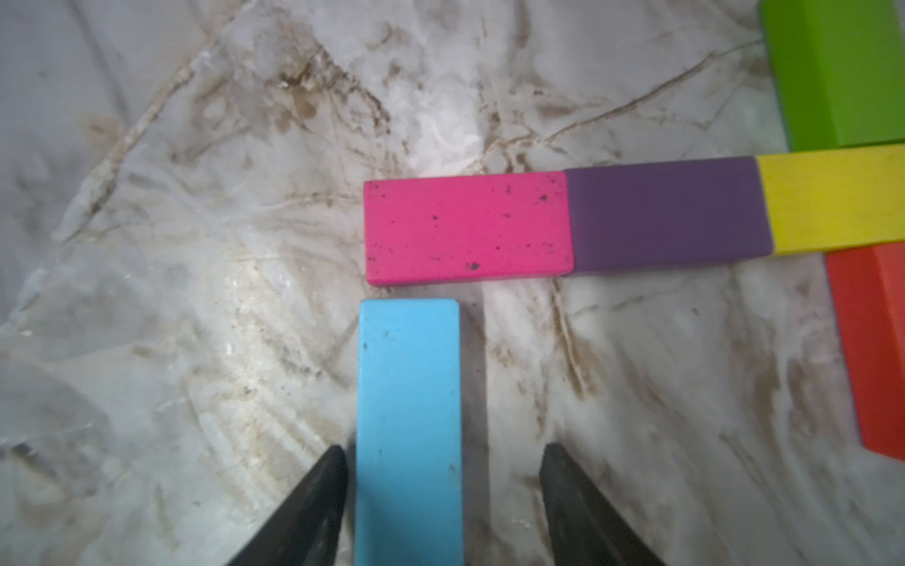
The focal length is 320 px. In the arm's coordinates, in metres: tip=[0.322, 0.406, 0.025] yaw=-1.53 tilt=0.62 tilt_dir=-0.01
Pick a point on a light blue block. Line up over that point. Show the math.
Light blue block: pixel (409, 393)
Where the gripper would land: (447, 461)
Offset right in the image ≈ -0.011 m
Offset up in the image ≈ 0.019 m
Image right, in the arm's axes = (cos(yaw), sin(yaw)) = (cos(-1.53), sin(-1.53)) = (0.041, -0.999)
Image up, in the arm's axes = (-sin(yaw), cos(yaw)) = (0.999, 0.041)
Move = offset right * image right + offset up * image up = -0.011 * (0.041, -0.999) + 0.019 * (0.999, 0.041) = (0.019, 0.012) m
Target = tip + move = (0.322, 0.406) + (0.019, 0.012) = (0.341, 0.418) m
Distance to move = sqrt(0.019^2 + 0.012^2) = 0.022 m
Lined up before moving (within 0.02 m)? 0.022 >= 0.02, so no
